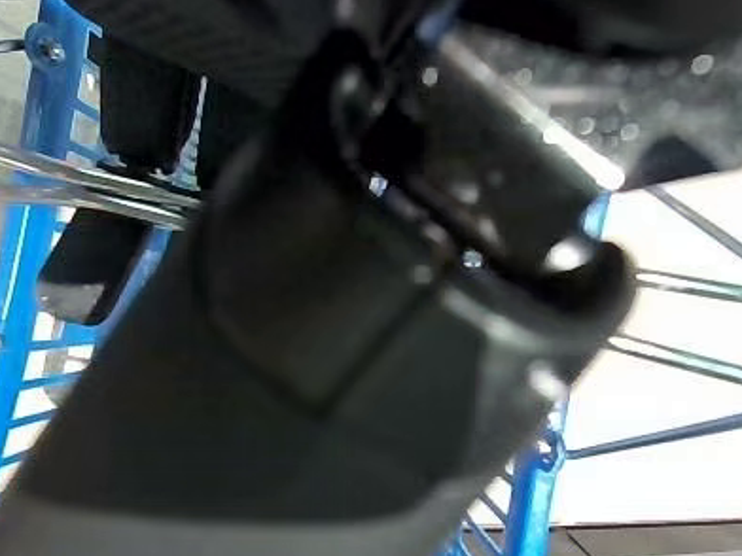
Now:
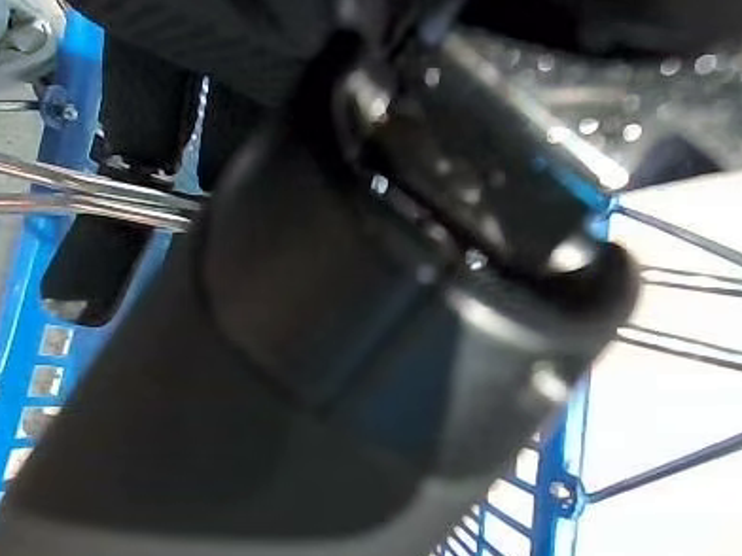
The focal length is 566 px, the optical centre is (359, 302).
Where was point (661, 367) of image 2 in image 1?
[684, 315]
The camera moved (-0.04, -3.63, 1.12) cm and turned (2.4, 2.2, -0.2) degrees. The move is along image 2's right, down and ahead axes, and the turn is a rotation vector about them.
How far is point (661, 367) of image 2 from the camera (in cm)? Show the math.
Match in image 1: (684, 315)
Lens distortion: small
With the camera's turn undone = (684, 315) rotated by (-2.4, -2.2, 0.2) degrees = (656, 339)
Disparity in y = 339 - 367 = -28 px
Pixels from centre = 339 - 302 = 37 px
Depth = (focal length × move down - pixels from centre × move ahead) / disparity = (566 × (-3.63) - 37 × 1.12) / (-28) = (-2054.58 - 41.44) / (-28) = -2096.02 / (-28) = 74.9 cm
